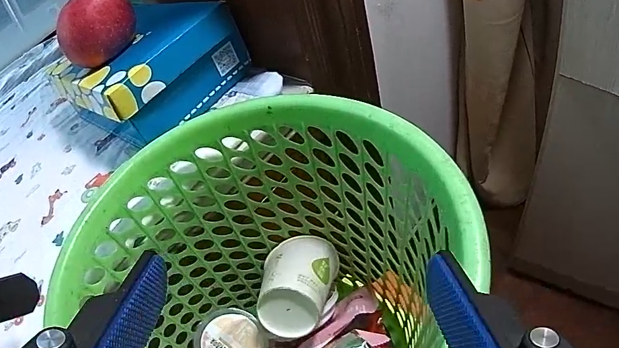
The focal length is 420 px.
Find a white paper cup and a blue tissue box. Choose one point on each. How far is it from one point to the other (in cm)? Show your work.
White paper cup: pixel (300, 269), depth ≈ 35.6 cm
Blue tissue box: pixel (187, 54), depth ≈ 38.1 cm
Offset in the image plane ≈ 22.4 cm
Depth offset = 38.1 - 35.6 = 2.5 cm
Straight-line distance = √(offset in the image plane² + depth offset²) = √(22.4² + 2.5²) = 22.5 cm
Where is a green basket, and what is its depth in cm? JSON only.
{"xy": [251, 175], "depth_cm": 35.0}
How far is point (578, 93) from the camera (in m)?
0.436
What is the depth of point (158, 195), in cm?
31.9
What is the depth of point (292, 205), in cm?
37.1
